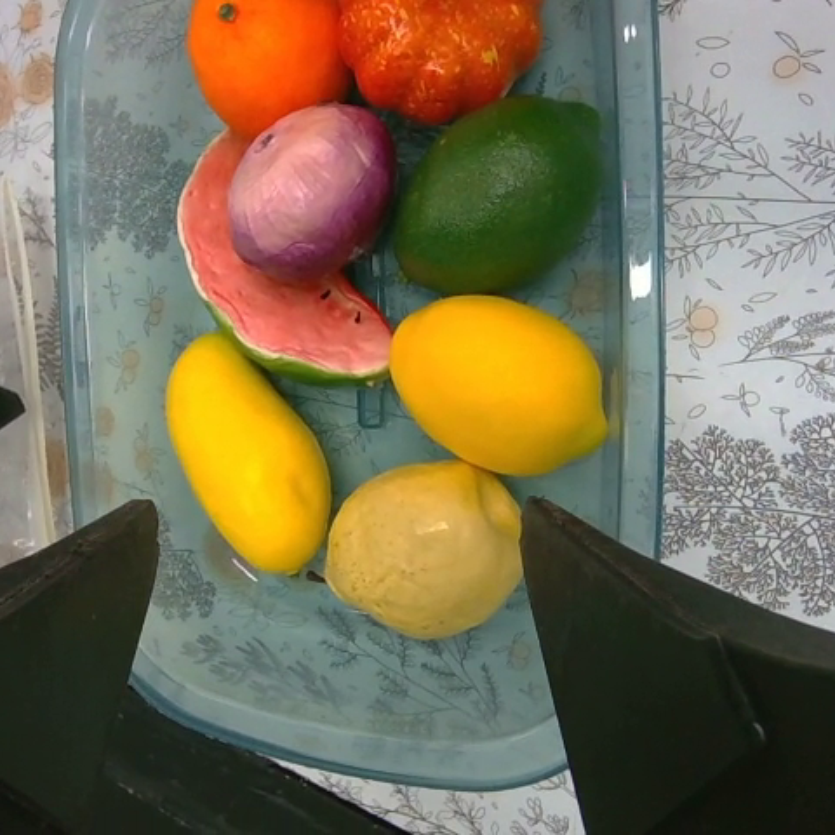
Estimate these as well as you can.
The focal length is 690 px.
> gripper has to go left to reach the yellow lemon located at 493,374? Format: JSON
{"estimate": false}
> From the wrist camera, does the purple onion located at 312,190 show up left or right of the gripper? Format: JSON
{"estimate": "left"}
> Measure how far the blue-tinted tray located at 261,661 is from the gripper's fingertips. Measure in cm. Format: JSON
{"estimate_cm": 25.8}
